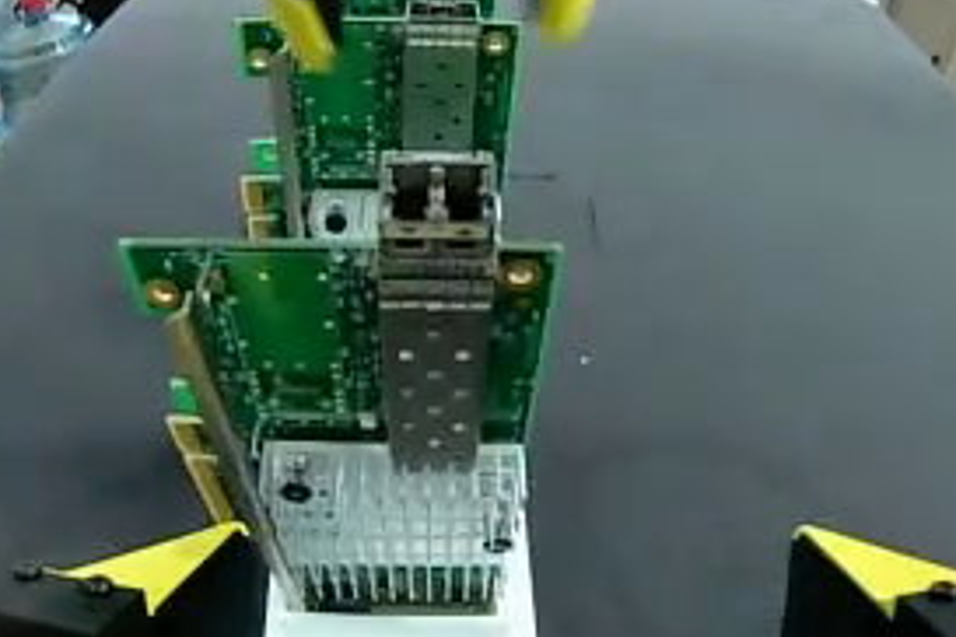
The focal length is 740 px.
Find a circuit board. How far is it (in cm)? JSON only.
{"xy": [355, 110], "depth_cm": 17.1}
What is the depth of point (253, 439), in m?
0.124
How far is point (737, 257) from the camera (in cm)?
34.3
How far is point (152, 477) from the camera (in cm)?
22.6
